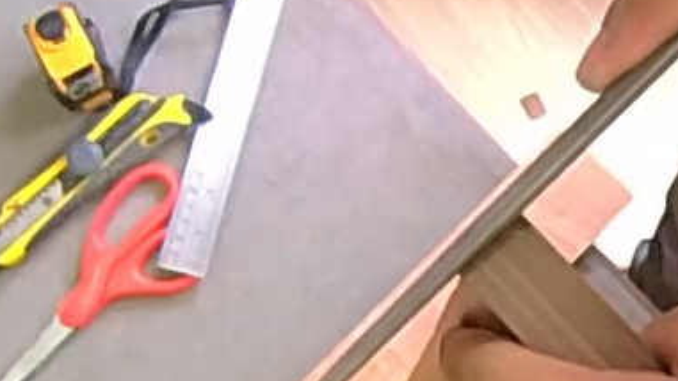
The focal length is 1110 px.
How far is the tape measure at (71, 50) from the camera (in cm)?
64.5
